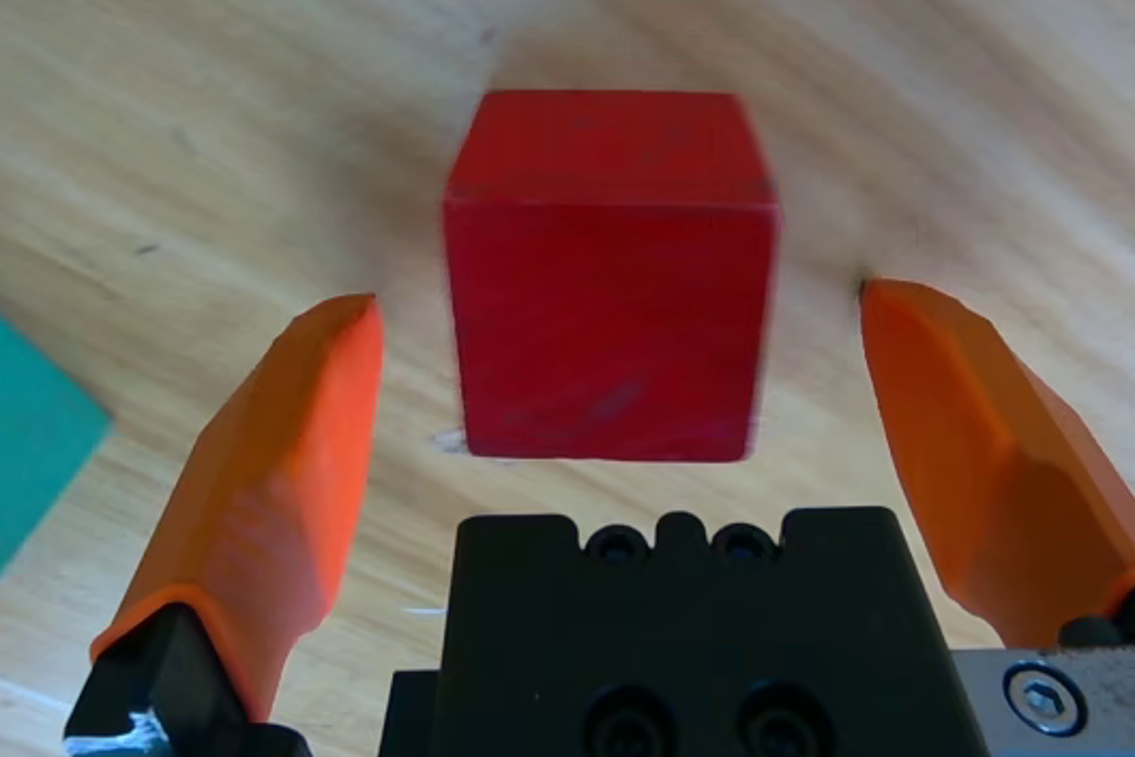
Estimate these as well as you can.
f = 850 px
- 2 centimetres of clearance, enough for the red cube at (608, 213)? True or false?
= false
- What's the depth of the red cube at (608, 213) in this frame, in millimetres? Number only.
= 98
